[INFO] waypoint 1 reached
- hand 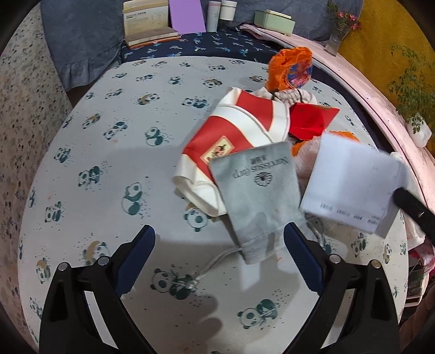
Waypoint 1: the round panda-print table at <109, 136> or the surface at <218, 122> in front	the surface at <218, 122>
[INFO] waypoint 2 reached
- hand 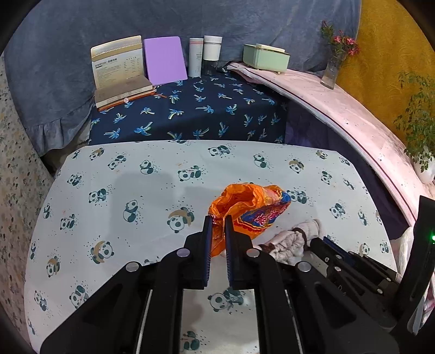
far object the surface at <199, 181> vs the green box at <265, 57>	the green box at <265, 57>
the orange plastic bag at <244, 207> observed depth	12.5 cm
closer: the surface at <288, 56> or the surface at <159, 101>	the surface at <159, 101>
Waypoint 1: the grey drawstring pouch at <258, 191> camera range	13.1 cm
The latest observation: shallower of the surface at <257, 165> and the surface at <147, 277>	the surface at <147, 277>
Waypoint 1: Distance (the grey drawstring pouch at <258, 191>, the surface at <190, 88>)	21.5 cm
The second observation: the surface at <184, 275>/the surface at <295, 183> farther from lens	the surface at <295, 183>
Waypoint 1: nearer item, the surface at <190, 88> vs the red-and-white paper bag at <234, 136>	the red-and-white paper bag at <234, 136>
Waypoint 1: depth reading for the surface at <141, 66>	30.3 cm
